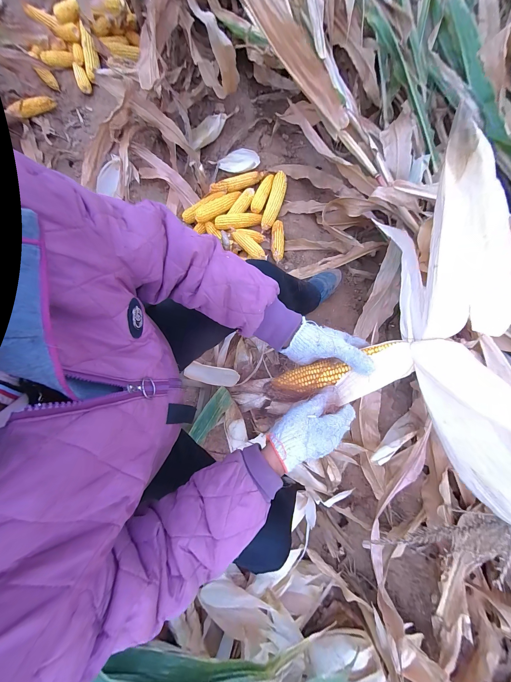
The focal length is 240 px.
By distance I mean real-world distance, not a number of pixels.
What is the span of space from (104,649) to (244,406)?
2.039 feet

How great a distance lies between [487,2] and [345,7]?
15.19 inches

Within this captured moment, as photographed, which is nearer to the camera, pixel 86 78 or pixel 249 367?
pixel 249 367

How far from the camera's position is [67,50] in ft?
3.51

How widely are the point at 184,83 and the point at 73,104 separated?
51.4cm

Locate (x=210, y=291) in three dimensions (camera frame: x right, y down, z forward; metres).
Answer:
(-0.061, -0.068, 0.333)

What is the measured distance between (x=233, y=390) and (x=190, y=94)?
1.20m

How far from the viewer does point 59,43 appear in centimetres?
106.3

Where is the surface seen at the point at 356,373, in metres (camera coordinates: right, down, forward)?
(0.144, 0.046, 0.345)

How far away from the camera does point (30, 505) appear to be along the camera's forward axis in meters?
0.14

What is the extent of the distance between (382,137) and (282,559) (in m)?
1.17

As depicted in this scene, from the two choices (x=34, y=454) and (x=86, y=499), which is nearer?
(x=34, y=454)

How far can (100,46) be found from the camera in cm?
105.8

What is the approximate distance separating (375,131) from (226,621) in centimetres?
152.2

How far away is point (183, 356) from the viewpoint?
52.7cm

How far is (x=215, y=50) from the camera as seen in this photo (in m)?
0.69

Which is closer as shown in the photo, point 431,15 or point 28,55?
point 431,15

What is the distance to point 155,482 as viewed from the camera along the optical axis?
0.42 metres

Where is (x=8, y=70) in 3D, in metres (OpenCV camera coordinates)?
(-1.009, -1.105, 0.992)

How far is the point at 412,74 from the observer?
0.76 meters

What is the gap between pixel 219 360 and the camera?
2.733 ft

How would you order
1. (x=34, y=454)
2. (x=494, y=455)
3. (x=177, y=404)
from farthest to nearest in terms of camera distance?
(x=177, y=404), (x=494, y=455), (x=34, y=454)

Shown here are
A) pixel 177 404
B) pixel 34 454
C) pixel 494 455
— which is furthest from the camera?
pixel 177 404
